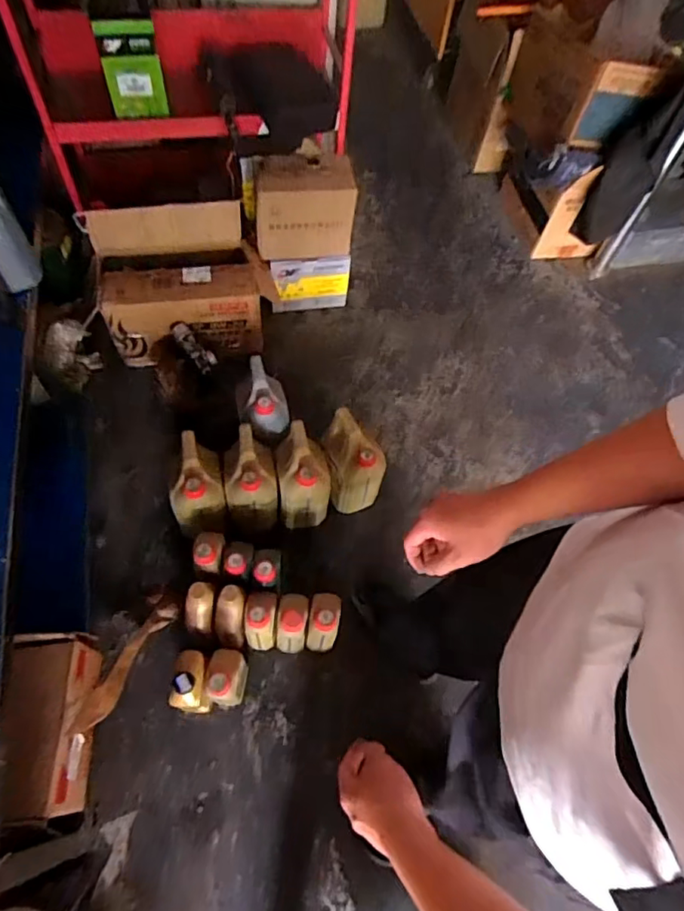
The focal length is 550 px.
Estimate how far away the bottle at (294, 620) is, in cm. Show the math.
Endpoints: (295, 594), (288, 653)
Physical size ≈ 13.4 cm
Apparent size = sqrt((295 - 288)^2 + (653 - 594)^2) = 59 px
Distance = focal length * physical size / apparent size = 550 * 13.4 / 59 = 124.9 cm
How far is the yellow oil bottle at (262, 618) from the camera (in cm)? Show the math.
Endpoints: (261, 592), (258, 651)
Physical size ≈ 13.4 cm
Apparent size = sqrt((261 - 258)^2 + (651 - 592)^2) = 59 px
Distance = focal length * physical size / apparent size = 550 * 13.4 / 59 = 124.9 cm
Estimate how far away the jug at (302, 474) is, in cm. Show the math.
Endpoints: (298, 420), (309, 528)
Physical size ≈ 28.1 cm
Apparent size = sqrt((309 - 298)^2 + (528 - 420)^2) = 109 px
Distance = focal length * physical size / apparent size = 550 * 28.1 / 109 = 141.8 cm
